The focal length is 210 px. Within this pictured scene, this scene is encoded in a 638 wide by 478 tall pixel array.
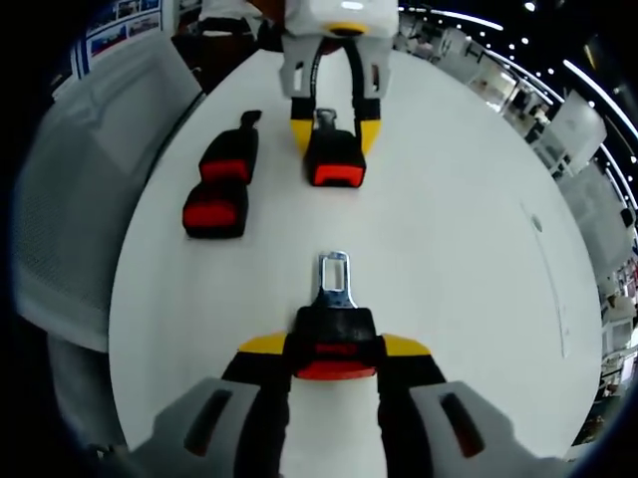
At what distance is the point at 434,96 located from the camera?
43.3cm

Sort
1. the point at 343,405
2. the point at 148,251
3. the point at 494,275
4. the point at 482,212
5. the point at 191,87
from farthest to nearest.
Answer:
1. the point at 191,87
2. the point at 482,212
3. the point at 494,275
4. the point at 148,251
5. the point at 343,405

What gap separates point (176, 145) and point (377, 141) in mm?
270

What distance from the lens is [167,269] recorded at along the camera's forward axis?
5.51 inches

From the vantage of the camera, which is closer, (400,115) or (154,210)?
(154,210)

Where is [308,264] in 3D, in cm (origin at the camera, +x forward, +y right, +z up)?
(16.0, -1.3, -1.5)

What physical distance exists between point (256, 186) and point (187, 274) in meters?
0.101

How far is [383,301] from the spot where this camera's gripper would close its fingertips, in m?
0.053

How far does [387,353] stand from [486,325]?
0.494ft

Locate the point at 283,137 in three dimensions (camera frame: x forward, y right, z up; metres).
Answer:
(0.228, -0.050, 0.128)

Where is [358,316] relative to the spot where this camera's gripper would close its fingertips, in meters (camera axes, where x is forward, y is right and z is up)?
(0.001, 0.017, 0.017)

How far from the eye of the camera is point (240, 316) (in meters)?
0.135

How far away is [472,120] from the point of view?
0.406m

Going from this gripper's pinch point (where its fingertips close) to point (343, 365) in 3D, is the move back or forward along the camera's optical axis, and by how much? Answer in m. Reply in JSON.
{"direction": "back", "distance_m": 0.018}

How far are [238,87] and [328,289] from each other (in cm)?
41.6

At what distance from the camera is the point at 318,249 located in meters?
0.167

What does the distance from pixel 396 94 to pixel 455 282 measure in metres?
0.423

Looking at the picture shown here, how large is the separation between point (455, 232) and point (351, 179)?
0.125m

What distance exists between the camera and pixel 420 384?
5.9cm

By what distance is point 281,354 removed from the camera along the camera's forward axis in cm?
8.4

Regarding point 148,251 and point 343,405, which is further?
point 148,251

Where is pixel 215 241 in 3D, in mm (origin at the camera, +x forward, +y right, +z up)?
(158, -90, 2)

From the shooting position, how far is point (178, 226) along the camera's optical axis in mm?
159

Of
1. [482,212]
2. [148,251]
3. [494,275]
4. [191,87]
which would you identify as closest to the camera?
[148,251]

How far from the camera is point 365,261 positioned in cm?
16.7

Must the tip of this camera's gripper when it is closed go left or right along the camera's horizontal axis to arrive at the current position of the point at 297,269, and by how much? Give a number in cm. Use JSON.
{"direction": "left", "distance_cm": 2.5}

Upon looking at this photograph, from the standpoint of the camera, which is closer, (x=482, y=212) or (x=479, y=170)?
(x=482, y=212)
